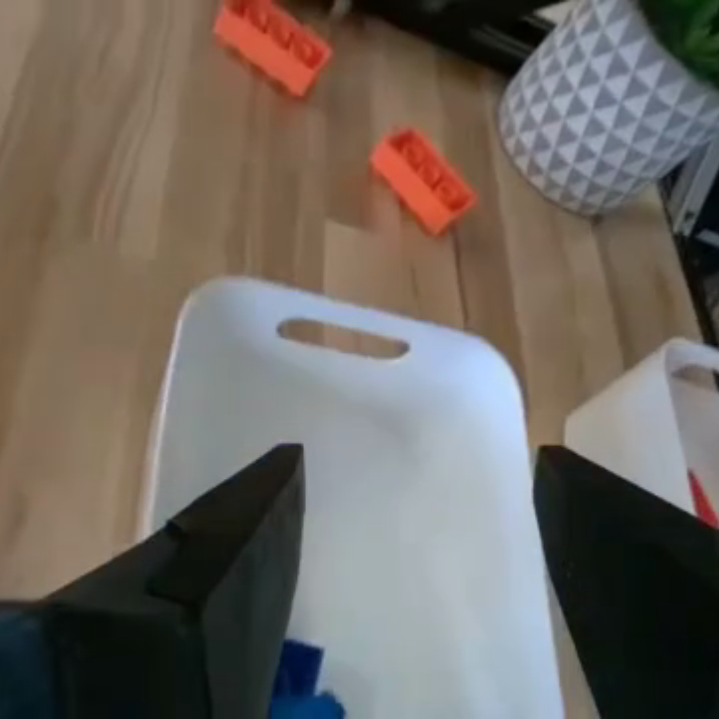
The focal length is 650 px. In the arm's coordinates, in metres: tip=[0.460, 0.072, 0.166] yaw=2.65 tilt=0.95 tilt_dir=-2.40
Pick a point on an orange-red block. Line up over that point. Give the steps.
Orange-red block: pixel (410, 166)
Going straight down, the gripper lands at: (202, 625)
Gap right in the picture ≈ 0.083 m
Gap up in the picture ≈ 0.260 m
Picture right, in the arm's axes = (cos(yaw), sin(yaw)) = (cos(2.65), sin(2.65)) = (-0.882, 0.472)
Picture up, in the arm's axes = (-sin(yaw), cos(yaw)) = (-0.472, -0.882)
Move = gap right × picture right + gap up × picture up = 0.083 × (-0.882, 0.472) + 0.260 × (-0.472, -0.882) = (-0.196, -0.190) m
Target = tip + move = (0.460, 0.072) + (-0.196, -0.190) = (0.264, -0.118) m
Distance to move = √((-0.196)² + (-0.190)²) = 0.273 m
Lined up before the move (within 0.02 m)? 0.273 ≥ 0.02, so no
